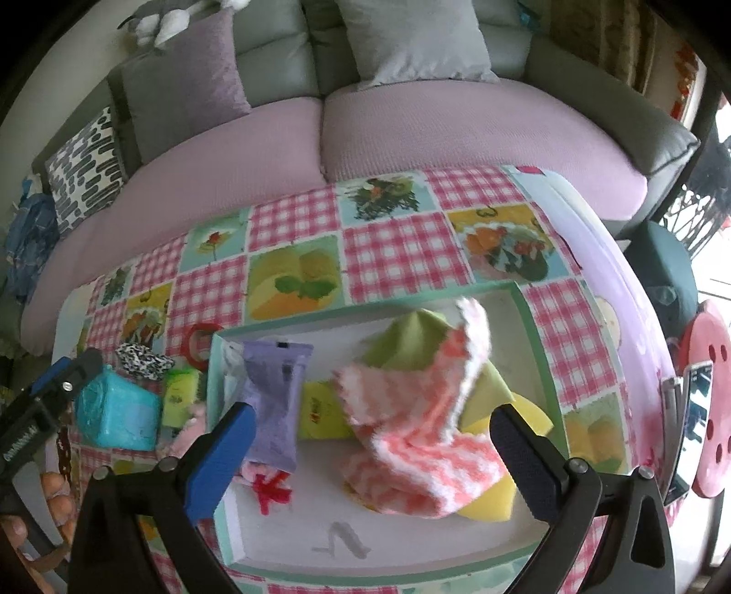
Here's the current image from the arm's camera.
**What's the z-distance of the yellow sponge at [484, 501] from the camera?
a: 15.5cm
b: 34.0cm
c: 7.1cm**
a: 15.5cm

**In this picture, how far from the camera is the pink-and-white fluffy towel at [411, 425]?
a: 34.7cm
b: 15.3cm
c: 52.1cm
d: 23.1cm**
b: 15.3cm

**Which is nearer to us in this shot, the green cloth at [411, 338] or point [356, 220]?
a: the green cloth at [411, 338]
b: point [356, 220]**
a: the green cloth at [411, 338]

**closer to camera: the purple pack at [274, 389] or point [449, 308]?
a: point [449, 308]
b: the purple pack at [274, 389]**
b: the purple pack at [274, 389]

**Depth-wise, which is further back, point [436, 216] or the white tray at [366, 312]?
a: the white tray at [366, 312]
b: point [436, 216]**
b: point [436, 216]

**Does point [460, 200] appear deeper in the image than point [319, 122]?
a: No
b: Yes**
a: No

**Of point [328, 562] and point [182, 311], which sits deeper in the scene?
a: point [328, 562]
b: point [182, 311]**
b: point [182, 311]

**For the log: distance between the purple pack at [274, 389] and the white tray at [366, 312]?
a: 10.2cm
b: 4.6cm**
a: 10.2cm

